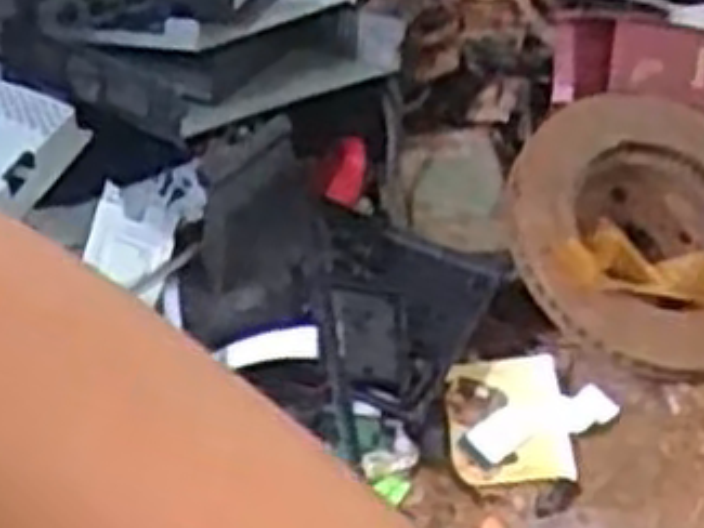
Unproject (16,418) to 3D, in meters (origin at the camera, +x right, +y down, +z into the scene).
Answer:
(-0.052, 0.024, 0.232)

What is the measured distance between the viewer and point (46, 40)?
120.6 centimetres

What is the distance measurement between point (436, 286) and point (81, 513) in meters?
1.004

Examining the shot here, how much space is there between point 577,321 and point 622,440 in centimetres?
9.7

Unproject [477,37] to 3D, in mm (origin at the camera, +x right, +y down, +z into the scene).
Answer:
(108, -198, 1373)

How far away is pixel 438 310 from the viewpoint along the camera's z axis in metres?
1.230

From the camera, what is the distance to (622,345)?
1.197 meters

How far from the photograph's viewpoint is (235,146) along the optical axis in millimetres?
1204

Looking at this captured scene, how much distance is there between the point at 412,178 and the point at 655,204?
20.3 centimetres

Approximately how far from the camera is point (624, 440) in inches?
46.51

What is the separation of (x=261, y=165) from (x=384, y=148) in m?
0.161

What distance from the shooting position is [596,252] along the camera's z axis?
1213 millimetres

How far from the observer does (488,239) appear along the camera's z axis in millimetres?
1285

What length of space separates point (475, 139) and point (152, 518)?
44.06 inches

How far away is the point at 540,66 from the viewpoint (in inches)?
54.10

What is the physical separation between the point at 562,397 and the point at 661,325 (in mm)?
94

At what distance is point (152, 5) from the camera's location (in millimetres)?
1257

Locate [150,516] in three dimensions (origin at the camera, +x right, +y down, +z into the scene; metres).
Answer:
(-0.031, 0.038, 0.229)
